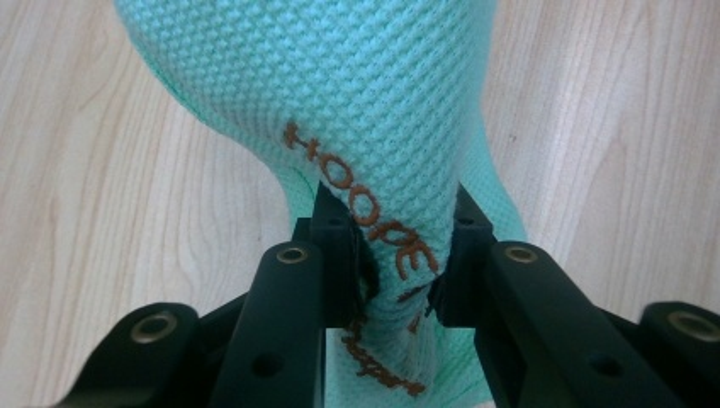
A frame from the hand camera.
depth from camera for the spot at column 231, row 186
Use inches.
=> Close to 6.5 inches.
Tell me the distance from the viewpoint to the spot at column 569, row 306. Use inches.
=> It's roughly 2.4 inches from the lens.
what depth is the spot at column 5, row 215 at
Use inches.
=> Roughly 7.0 inches.
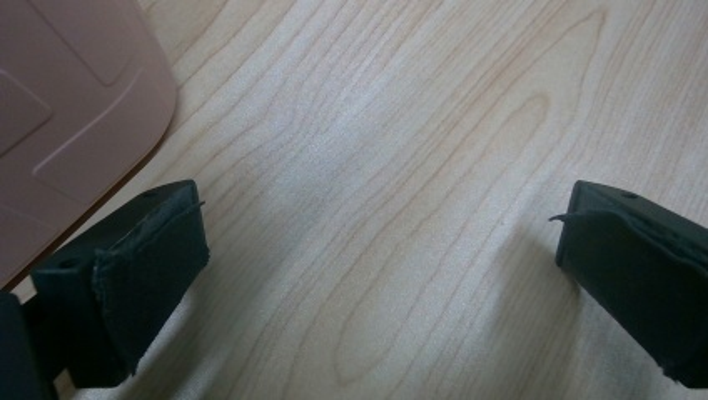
depth from camera for the spot at column 129, row 39
Use inches.
=> Close to 3.2 inches.
Tell me the distance from the viewpoint to the spot at column 104, row 180. Use inches.
=> It's roughly 3.8 inches from the lens.
what depth is the spot at column 309, row 25 at
Use inches.
=> Roughly 5.0 inches.
